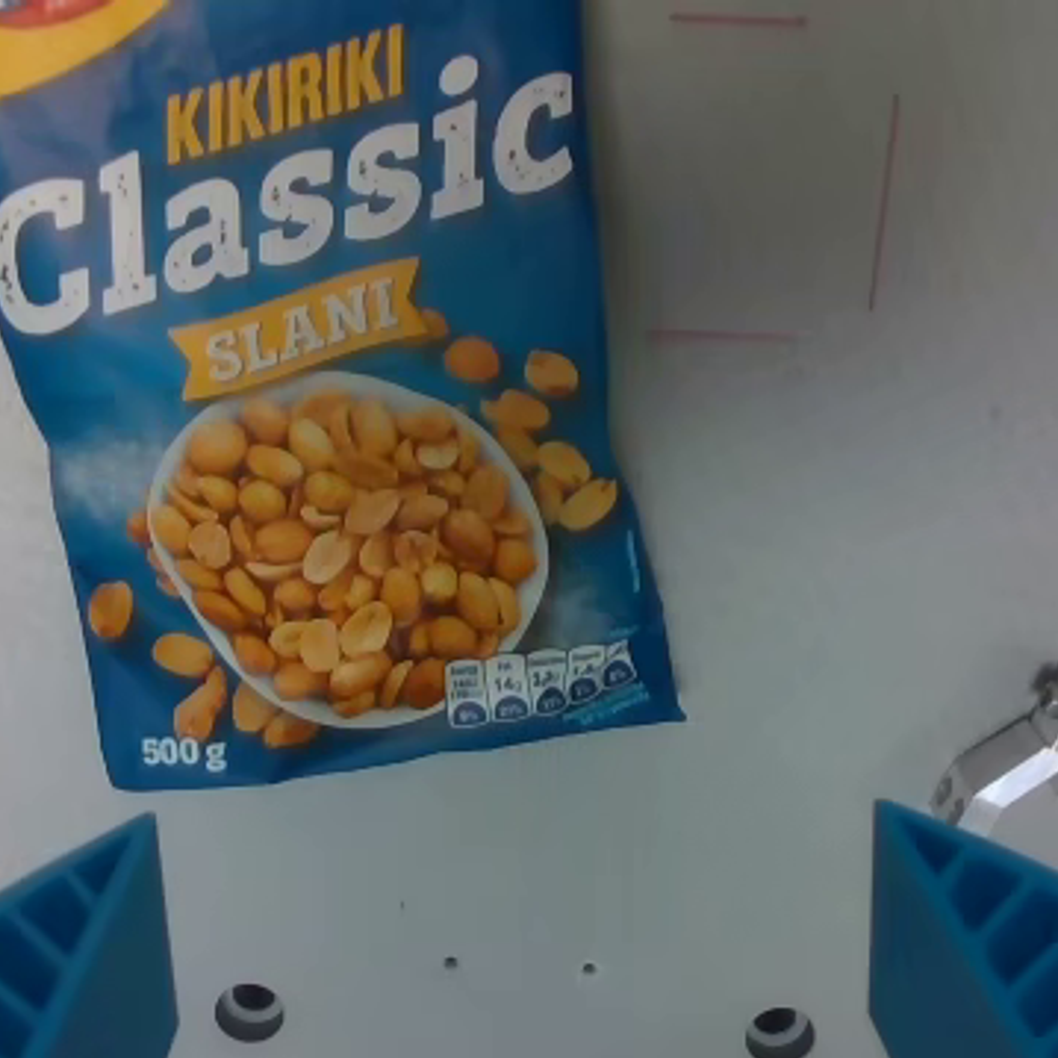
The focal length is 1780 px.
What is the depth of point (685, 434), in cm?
38.6
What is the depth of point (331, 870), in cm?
43.3
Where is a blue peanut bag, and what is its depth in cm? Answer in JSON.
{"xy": [278, 234], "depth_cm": 34.3}
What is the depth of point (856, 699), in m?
0.415
